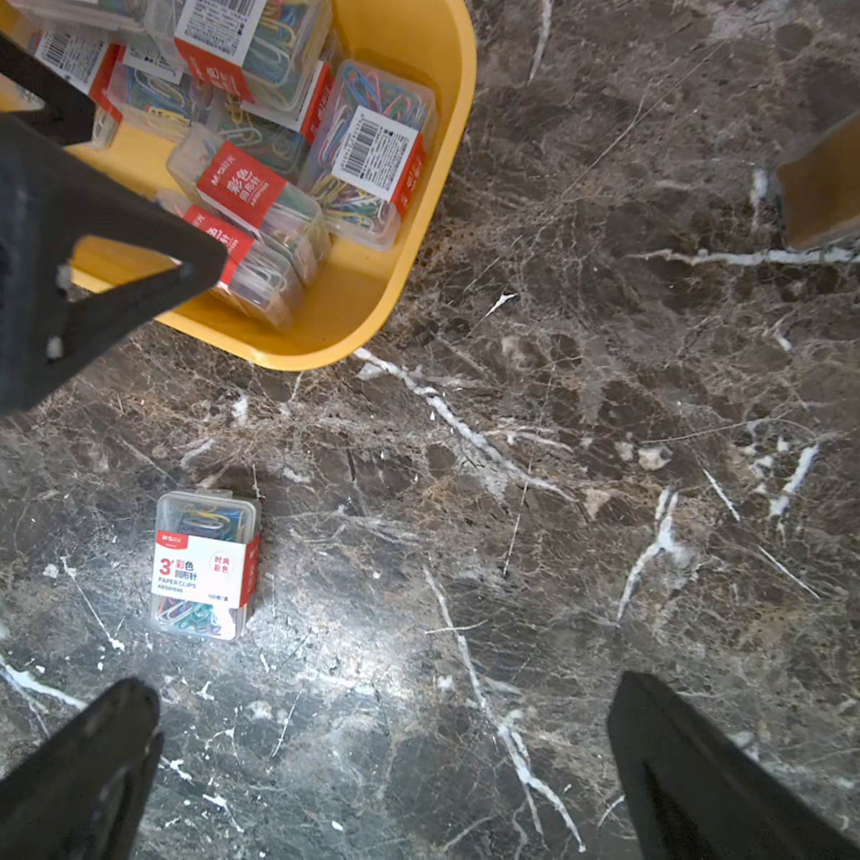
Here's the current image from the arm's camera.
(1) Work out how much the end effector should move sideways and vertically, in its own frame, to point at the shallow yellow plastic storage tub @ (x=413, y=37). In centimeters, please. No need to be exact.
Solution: right by 1 and up by 14
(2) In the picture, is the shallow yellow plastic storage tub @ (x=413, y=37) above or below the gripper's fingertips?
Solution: Above
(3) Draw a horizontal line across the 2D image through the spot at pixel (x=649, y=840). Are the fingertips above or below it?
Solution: Above
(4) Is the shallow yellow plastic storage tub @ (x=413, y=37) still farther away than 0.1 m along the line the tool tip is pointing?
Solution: Yes
